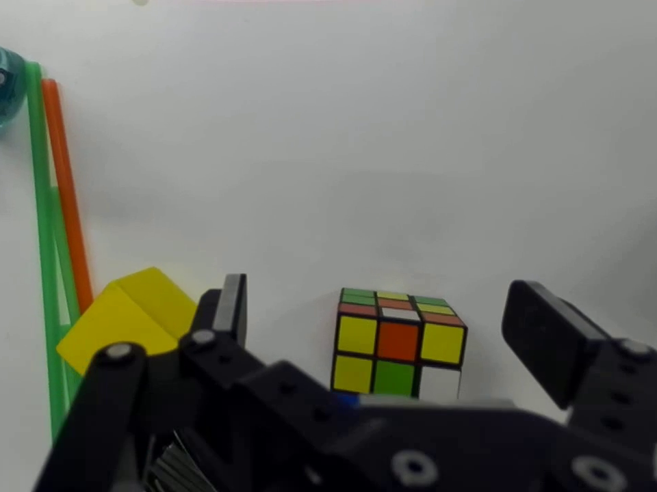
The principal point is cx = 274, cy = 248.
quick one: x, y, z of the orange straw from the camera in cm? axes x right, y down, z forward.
-12.9, -9.2, 28.8
